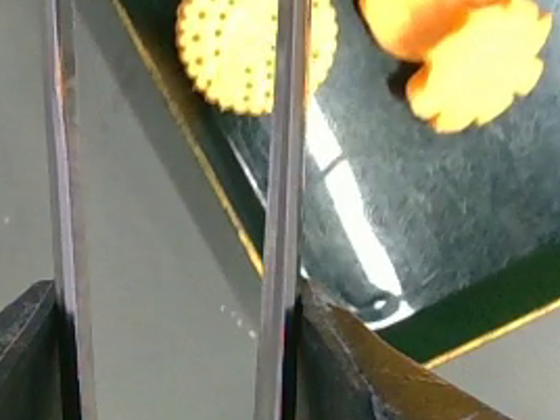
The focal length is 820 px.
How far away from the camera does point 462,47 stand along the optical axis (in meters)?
0.24

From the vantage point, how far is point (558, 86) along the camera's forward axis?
0.27 metres

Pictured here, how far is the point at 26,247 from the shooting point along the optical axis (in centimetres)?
26.6

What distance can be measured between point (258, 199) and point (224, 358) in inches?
2.31

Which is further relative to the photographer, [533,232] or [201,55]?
[533,232]

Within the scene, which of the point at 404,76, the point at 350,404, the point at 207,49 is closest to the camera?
the point at 350,404

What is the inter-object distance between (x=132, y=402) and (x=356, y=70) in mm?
137

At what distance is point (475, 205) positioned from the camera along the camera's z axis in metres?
0.28

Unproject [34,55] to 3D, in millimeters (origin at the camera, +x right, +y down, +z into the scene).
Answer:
(-78, -49, 252)

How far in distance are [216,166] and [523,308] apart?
0.11 m

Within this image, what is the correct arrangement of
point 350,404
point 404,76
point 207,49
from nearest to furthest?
point 350,404 → point 207,49 → point 404,76

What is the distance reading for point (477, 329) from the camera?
0.27m

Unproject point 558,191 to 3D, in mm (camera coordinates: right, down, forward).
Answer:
(89, -6, 278)

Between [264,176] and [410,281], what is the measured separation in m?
0.06

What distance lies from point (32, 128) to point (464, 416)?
0.20m

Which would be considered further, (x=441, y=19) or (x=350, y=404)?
(x=441, y=19)

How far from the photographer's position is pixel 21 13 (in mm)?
248

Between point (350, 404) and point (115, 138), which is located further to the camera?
point (115, 138)

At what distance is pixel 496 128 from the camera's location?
271mm

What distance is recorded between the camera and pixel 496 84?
0.829 ft

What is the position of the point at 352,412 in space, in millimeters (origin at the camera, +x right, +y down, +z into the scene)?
(8, 24, 98)

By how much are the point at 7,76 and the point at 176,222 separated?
0.07 metres

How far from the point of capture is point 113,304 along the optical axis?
0.901 feet
